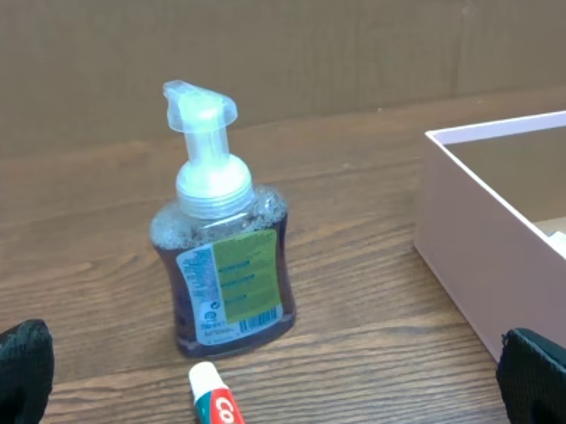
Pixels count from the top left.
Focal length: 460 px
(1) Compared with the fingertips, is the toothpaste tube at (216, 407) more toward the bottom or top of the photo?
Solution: The toothpaste tube at (216, 407) is nearer the bottom of the photo than the fingertips.
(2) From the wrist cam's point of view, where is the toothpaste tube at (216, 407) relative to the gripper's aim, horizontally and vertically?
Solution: Approximately 1.3 inches to the left and 5.7 inches down.
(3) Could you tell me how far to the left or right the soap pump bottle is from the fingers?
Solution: 1.3 inches to the left to line up with the soap pump bottle.
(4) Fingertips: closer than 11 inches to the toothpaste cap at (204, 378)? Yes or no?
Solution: Yes.
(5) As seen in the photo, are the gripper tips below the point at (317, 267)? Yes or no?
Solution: Yes.
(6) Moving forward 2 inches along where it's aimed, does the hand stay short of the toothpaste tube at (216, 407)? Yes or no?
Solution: Yes.
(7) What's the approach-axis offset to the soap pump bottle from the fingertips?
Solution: Approximately 5.7 inches.
